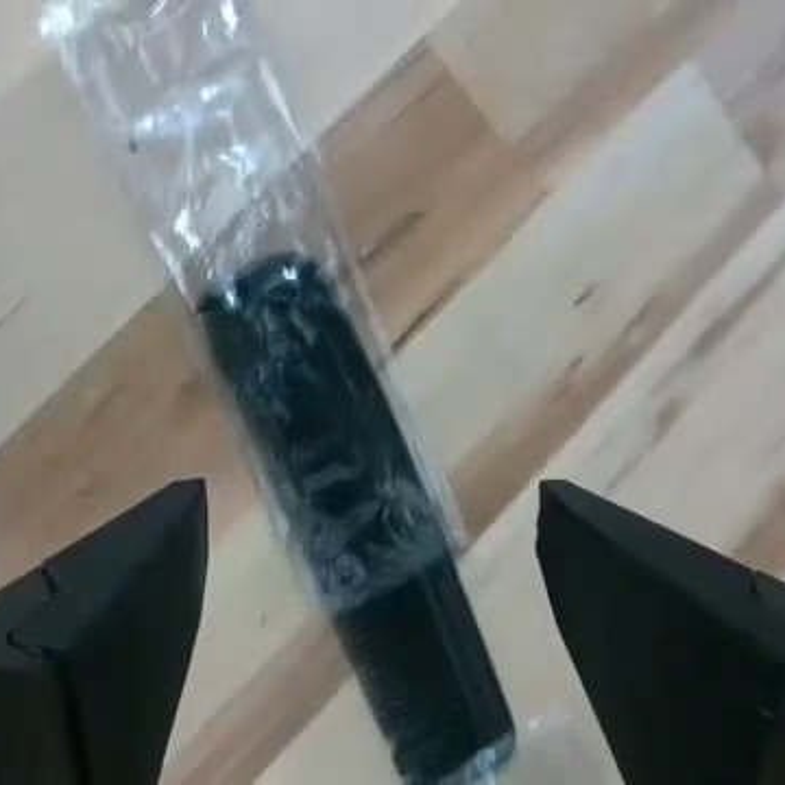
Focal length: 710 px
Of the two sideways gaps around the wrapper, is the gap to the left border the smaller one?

Yes.

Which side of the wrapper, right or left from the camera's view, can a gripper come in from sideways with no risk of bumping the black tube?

Left.

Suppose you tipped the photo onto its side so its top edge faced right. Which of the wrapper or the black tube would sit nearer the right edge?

The wrapper.

